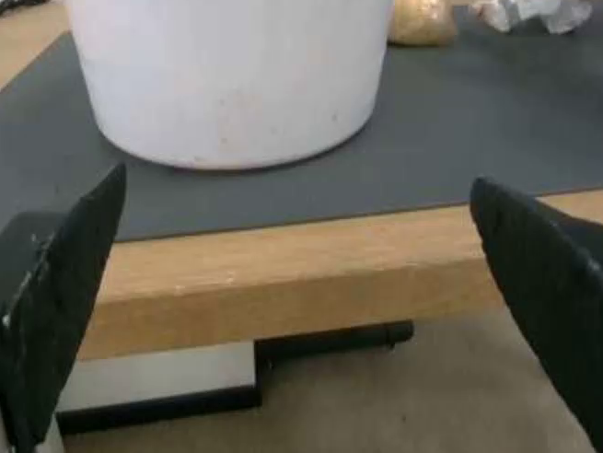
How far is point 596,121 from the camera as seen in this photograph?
30.8 cm

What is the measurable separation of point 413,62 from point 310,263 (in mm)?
251

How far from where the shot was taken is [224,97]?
0.719ft

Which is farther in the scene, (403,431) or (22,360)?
(403,431)

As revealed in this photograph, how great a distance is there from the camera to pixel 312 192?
9.38 inches

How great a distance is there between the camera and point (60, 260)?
0.296 ft

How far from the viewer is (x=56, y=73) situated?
1.247 feet

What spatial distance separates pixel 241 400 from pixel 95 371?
364 mm

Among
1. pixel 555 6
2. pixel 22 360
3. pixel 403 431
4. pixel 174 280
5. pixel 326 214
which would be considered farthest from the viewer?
pixel 403 431

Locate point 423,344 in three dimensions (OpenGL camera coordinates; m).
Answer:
(0.347, -0.254, -1.340)

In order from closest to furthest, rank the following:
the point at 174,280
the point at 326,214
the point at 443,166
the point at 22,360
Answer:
the point at 22,360 < the point at 174,280 < the point at 326,214 < the point at 443,166

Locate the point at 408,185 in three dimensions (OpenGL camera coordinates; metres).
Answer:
(0.057, 0.017, -0.244)

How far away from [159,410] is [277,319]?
40.22 inches

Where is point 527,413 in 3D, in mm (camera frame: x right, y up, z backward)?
(563, -349, -1184)

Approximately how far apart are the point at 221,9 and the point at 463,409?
1163mm

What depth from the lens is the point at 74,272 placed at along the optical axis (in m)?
0.10

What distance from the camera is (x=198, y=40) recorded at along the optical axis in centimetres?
20.3

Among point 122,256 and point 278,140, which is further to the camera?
point 278,140

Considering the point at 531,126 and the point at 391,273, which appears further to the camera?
the point at 531,126

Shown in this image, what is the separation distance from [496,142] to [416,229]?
0.10m

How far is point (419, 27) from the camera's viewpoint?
0.42 metres

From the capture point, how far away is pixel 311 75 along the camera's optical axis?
0.758 ft

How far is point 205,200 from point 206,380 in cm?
95.1
